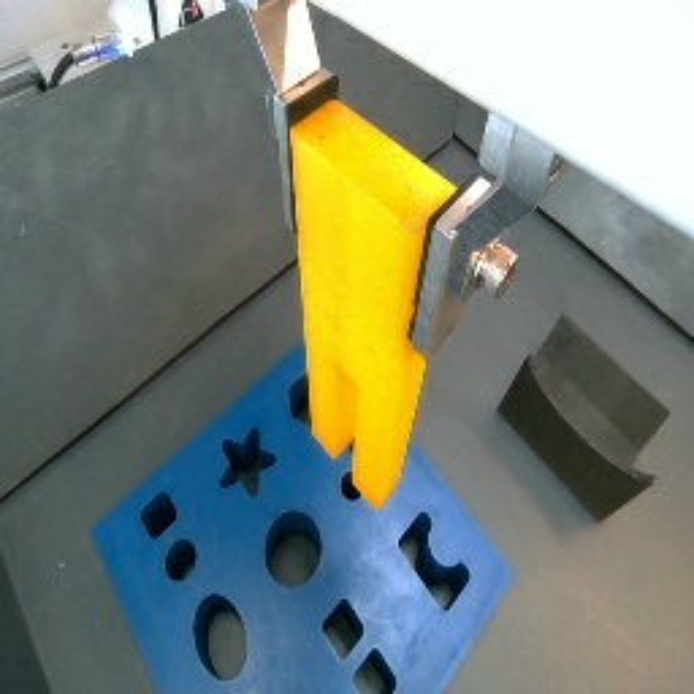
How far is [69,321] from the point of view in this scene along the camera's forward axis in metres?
0.380

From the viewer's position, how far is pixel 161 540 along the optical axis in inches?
12.40

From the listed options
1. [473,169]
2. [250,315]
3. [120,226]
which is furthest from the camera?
[473,169]

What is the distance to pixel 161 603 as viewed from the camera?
0.296m

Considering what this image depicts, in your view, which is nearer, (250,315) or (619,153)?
(619,153)

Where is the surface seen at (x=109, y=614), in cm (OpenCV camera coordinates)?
(-18.3, 15.9, 33.6)

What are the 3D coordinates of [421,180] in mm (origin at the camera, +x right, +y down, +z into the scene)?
(24, -37, 122)

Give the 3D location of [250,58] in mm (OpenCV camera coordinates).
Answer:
(-91, -225, 434)

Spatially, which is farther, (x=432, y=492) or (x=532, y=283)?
(x=532, y=283)

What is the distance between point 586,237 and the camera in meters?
0.537

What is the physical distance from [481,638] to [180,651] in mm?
232

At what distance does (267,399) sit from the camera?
1.213ft

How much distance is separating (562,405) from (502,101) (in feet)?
1.387

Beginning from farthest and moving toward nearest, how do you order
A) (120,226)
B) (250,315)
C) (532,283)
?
(532,283) > (250,315) > (120,226)

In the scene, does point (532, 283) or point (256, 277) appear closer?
point (256, 277)

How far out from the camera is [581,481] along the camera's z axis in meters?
0.385

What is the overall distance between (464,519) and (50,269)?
15.17 inches

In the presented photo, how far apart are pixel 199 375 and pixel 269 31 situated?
1.133ft

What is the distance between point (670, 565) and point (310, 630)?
32.7 centimetres

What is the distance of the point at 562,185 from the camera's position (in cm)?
54.0

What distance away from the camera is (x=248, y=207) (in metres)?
0.462

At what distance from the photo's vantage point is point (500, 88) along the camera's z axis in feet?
0.245

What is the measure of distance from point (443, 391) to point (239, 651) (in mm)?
261
